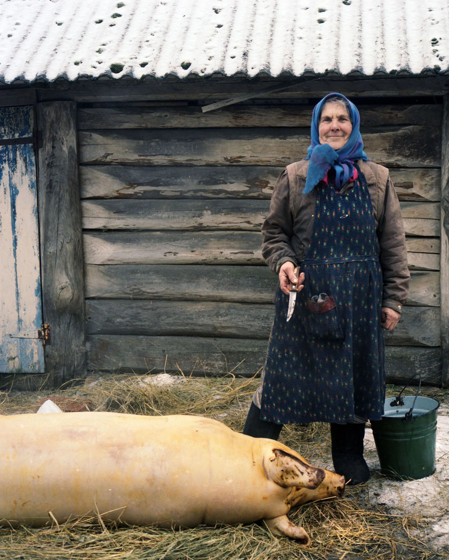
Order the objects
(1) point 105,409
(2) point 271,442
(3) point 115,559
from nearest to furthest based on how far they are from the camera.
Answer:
(3) point 115,559 < (2) point 271,442 < (1) point 105,409

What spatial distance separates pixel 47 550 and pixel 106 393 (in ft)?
7.43

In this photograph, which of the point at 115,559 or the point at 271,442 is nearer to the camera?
the point at 115,559

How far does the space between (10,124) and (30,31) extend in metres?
0.81

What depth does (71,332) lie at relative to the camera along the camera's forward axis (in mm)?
4947

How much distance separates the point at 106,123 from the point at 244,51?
134cm

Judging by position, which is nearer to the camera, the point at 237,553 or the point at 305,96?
the point at 237,553

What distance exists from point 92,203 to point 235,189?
1.25 m

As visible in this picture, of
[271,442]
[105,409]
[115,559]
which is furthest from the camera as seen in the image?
[105,409]

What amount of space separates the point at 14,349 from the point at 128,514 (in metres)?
3.06

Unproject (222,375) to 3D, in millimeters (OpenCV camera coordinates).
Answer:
(-21, 818, 4853)

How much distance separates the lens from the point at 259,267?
4725 mm

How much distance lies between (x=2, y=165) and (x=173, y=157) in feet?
4.94

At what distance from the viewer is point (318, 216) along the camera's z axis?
8.97 ft

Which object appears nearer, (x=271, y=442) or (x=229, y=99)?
(x=271, y=442)

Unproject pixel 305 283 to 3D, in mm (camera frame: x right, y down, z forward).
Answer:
(396, 17, 2745)

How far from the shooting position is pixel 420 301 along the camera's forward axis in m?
4.52

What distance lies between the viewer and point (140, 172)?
15.7 feet

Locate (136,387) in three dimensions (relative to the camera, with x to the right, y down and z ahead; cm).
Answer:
(-70, 85, 446)

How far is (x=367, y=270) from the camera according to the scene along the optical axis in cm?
274

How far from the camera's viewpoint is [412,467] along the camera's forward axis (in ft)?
9.96

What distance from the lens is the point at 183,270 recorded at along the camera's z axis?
15.8 ft

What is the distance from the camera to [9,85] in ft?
14.4
